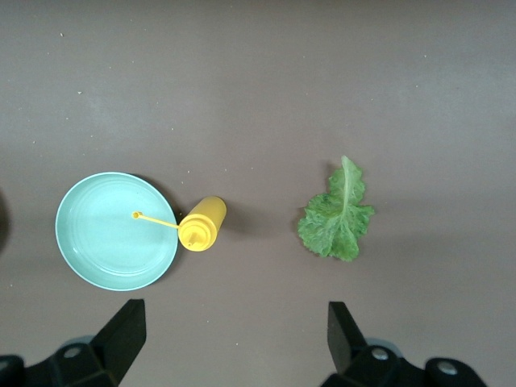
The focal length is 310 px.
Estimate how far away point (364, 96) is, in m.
0.490
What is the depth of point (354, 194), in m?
0.495
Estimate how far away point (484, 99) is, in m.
0.490
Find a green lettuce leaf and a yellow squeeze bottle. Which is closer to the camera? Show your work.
Green lettuce leaf: pixel (332, 226), depth ~ 50.3 cm
Yellow squeeze bottle: pixel (199, 227), depth ~ 36.9 cm
Comparison: 36.9 < 50.3
Closer: yellow squeeze bottle
